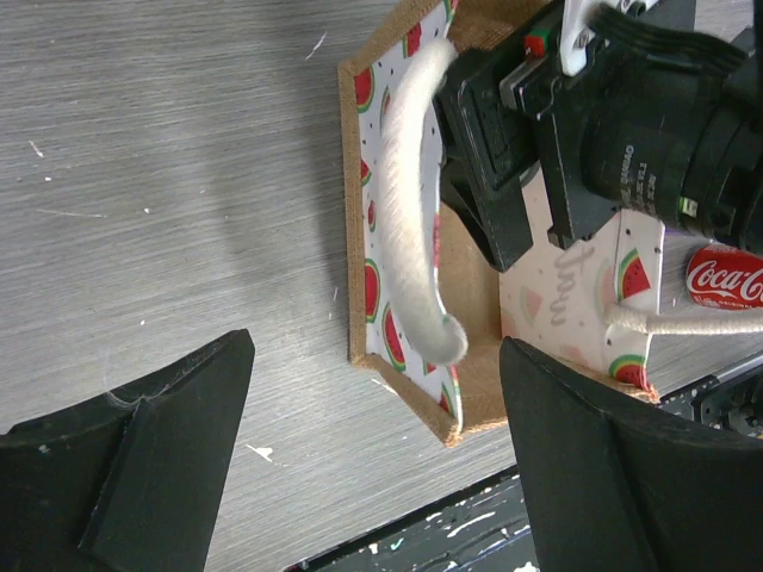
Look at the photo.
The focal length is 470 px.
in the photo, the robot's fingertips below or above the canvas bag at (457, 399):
Above
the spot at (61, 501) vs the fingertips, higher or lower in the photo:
Lower
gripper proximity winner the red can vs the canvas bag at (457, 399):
The canvas bag
